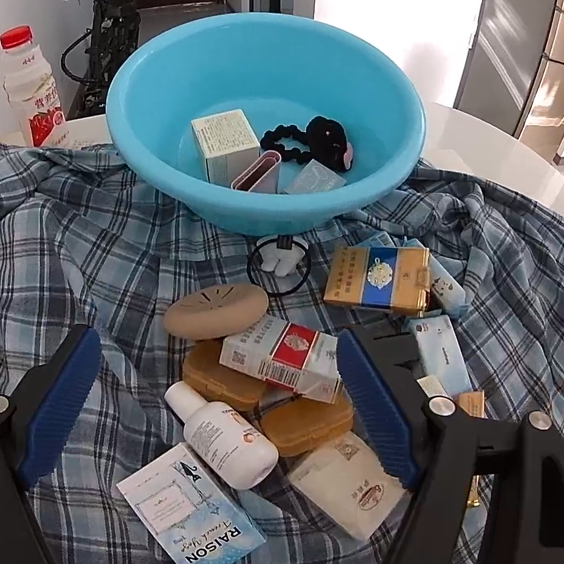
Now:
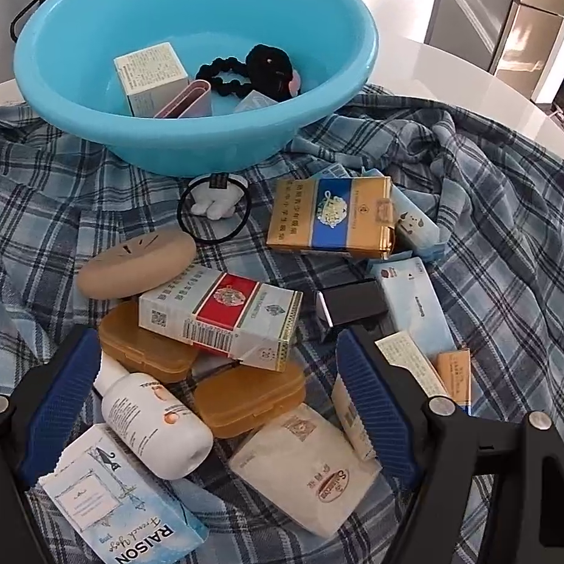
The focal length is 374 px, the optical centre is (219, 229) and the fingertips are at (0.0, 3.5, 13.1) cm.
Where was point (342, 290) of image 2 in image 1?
[383, 341]
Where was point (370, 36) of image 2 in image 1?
[419, 119]
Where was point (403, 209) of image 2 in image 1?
[437, 274]
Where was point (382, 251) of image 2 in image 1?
[418, 310]
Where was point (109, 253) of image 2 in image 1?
[189, 299]
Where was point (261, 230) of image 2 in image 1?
[318, 286]
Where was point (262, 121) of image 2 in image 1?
[331, 200]
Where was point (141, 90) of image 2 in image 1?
[218, 154]
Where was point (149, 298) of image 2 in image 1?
[232, 341]
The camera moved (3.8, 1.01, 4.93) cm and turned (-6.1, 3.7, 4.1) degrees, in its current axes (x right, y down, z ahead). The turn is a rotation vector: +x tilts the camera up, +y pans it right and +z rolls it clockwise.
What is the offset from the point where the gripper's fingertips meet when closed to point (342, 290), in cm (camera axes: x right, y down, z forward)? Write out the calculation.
Match in image 1: (383, 341)
Lens distortion: too large to triangulate
Depth by eye ≈ 22.8 cm
Right of the camera ≈ 7.9 cm
Down from the camera ≈ 3.9 cm
Offset = (right, down, depth) - fingertips = (7.9, 3.9, 22.8) - (0.0, 3.5, 13.1) = (7.9, 0.4, 9.7) cm
Between the fingers? no
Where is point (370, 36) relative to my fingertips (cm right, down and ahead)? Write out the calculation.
Match in image 1: (419, 119)
Lens distortion: too large to triangulate
Depth by eye ≈ 25.2 cm
Right of the camera ≈ 12.1 cm
Down from the camera ≈ -15.4 cm
Offset = (right, down, depth) - fingertips = (12.1, -15.4, 25.2) - (0.0, 3.5, 13.1) = (12.1, -18.9, 12.1) cm
Between the fingers? no
